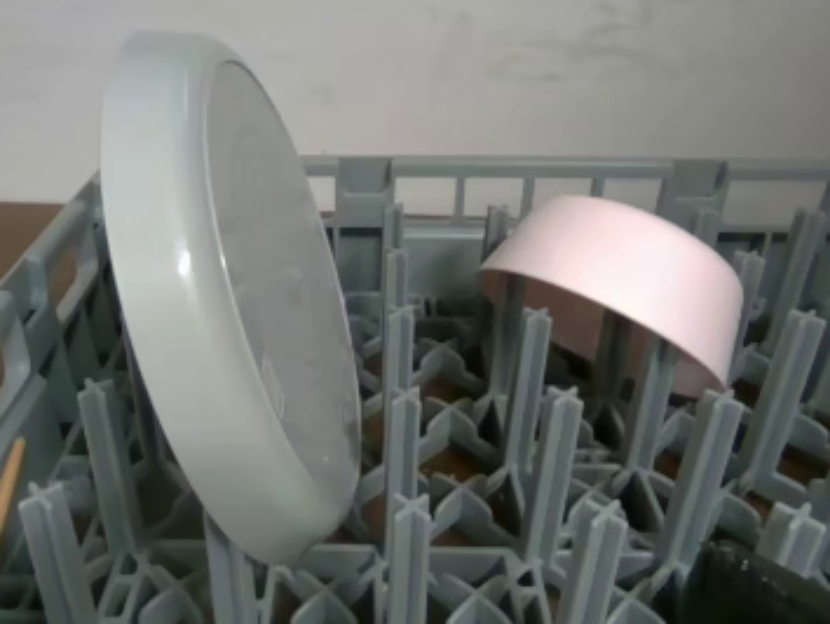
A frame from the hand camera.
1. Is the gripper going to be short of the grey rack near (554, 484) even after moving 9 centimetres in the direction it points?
yep
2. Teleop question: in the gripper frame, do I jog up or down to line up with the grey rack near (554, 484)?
down
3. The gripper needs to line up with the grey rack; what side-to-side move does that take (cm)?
right 8.0 centimetres
